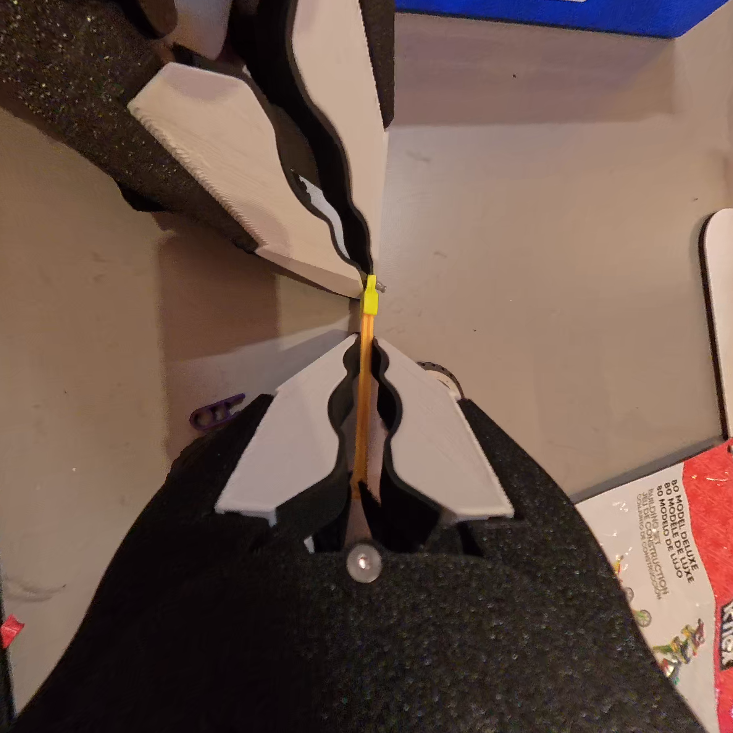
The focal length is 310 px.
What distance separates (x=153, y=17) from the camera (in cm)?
5.9

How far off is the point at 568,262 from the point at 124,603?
244mm

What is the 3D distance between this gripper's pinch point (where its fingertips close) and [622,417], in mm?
182

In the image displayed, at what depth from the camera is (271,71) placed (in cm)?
8.3

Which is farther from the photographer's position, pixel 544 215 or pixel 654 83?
pixel 654 83

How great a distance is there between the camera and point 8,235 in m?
0.119

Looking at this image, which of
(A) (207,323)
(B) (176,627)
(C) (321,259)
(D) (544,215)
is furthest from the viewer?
(D) (544,215)

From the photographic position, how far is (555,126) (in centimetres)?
19.3

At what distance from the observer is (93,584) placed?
0.406 feet

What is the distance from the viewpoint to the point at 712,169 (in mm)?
232

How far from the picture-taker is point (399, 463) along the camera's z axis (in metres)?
0.073

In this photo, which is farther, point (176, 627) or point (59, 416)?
point (59, 416)

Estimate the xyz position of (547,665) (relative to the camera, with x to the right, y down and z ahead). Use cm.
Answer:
(2.4, 4.0, 4.1)

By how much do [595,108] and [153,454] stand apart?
326 mm

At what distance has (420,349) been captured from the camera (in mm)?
166

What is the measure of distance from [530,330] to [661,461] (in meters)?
0.139

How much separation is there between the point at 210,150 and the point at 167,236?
77 mm

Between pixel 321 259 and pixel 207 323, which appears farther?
pixel 207 323

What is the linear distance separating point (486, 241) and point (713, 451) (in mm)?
218

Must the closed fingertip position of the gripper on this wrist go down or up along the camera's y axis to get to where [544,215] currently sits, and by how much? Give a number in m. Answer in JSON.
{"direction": "up", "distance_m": 0.078}

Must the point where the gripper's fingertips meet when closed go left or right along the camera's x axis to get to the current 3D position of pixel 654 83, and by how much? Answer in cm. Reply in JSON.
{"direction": "right", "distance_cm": 20.3}

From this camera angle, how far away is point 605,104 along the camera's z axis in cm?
20.5

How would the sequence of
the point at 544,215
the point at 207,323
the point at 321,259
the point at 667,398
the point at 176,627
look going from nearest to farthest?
1. the point at 176,627
2. the point at 321,259
3. the point at 207,323
4. the point at 544,215
5. the point at 667,398

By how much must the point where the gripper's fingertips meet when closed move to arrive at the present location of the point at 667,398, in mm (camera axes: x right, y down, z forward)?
(209, 37, 62)

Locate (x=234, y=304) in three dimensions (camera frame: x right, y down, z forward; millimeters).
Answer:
(-61, -29, 141)

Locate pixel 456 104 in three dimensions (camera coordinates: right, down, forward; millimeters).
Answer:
(51, -149, 175)

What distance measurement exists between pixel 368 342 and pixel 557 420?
0.443 ft
